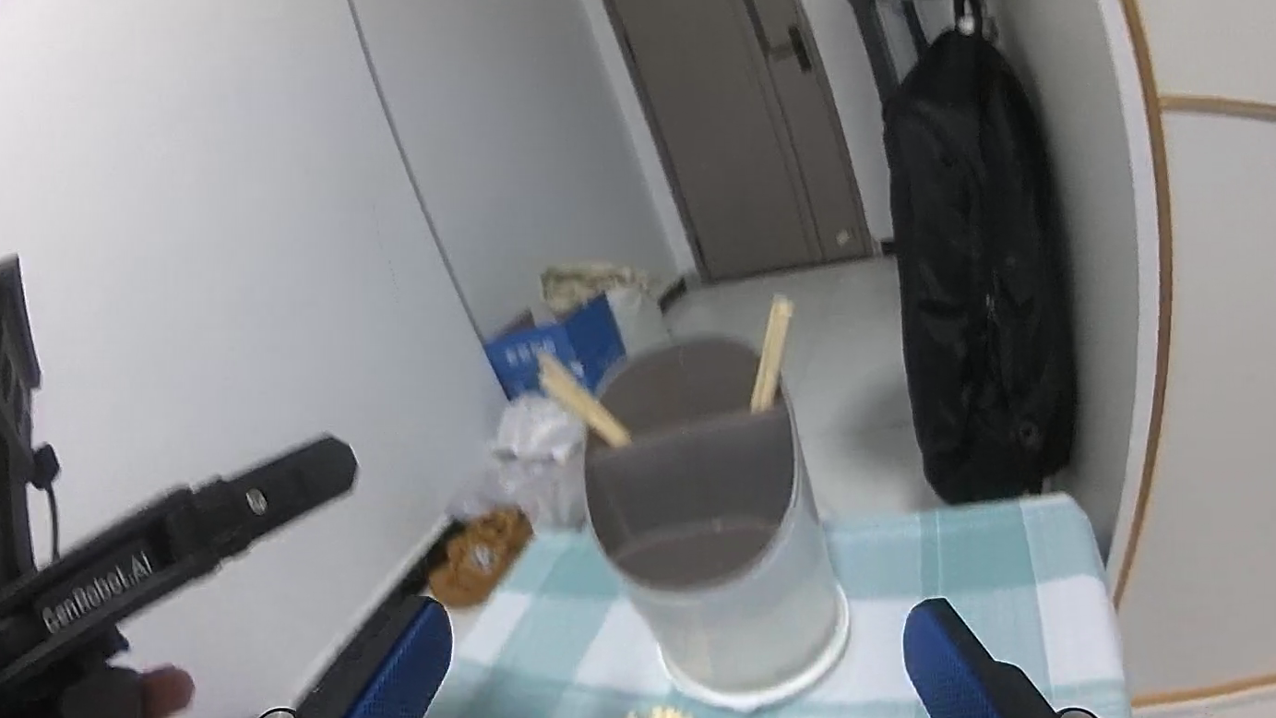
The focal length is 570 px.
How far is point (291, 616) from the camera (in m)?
0.91
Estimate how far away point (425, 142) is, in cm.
129.4
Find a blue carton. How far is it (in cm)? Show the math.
Pixel: (585, 342)
Edges: (500, 380), (619, 334)
Apparent size = √((619 − 500)² + (380 − 334)²) = 128 px
Real size ≈ 35.5 cm
Distance = focal length × real size / apparent size = 570 × 35.5 / 128 = 158.1 cm
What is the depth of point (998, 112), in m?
0.34
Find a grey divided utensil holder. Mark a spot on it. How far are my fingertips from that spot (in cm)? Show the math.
Where the fingertips would meet: at (686, 597), depth ≈ 12.9 cm
Grey divided utensil holder: at (698, 580), depth ≈ 26.3 cm
Forward = object depth − fingertip depth = 26.3 − 12.9 = 13.4 cm
Right of the fingertips ≈ 0.7 cm
Down from the fingertips ≈ 2.9 cm
Distance = √(forward² + right² + down²) = √(13.4² + 0.7² + 2.9²) = 13.7 cm
